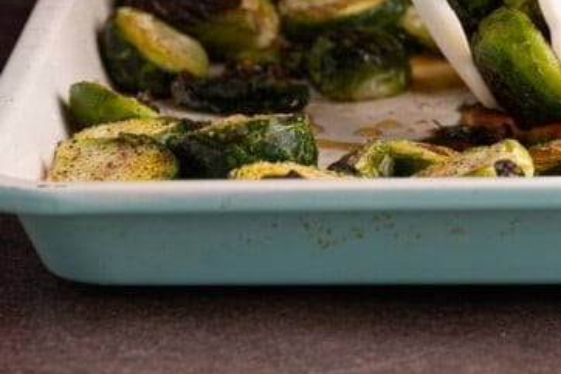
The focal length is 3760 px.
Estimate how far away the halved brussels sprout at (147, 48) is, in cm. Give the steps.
Edge pixels: (104, 21), (206, 79)
Actual size ≈ 3.3 cm
Size in pixels = √((206 - 104)² + (79 - 21)²) = 117 px
Depth = focal length · actual size / size in pixels = 3760 · 3.3 / 117 = 106.1 cm
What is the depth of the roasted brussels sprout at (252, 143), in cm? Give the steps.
Edge pixels: (172, 153), (314, 135)
Actual size ≈ 3.7 cm
Size in pixels = √((314 - 172)² + (153 - 135)²) = 143 px
Depth = focal length · actual size / size in pixels = 3760 · 3.7 / 143 = 97.3 cm
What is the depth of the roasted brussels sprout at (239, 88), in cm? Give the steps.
Edge pixels: (170, 94), (309, 89)
Actual size ≈ 3.9 cm
Size in pixels = √((309 - 170)² + (94 - 89)²) = 139 px
Depth = focal length · actual size / size in pixels = 3760 · 3.9 / 139 = 105.5 cm
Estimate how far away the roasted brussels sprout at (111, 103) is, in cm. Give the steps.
Edge pixels: (68, 124), (155, 110)
Actual size ≈ 2.4 cm
Size in pixels = √((155 - 68)² + (124 - 110)²) = 88 px
Depth = focal length · actual size / size in pixels = 3760 · 2.4 / 88 = 102.5 cm
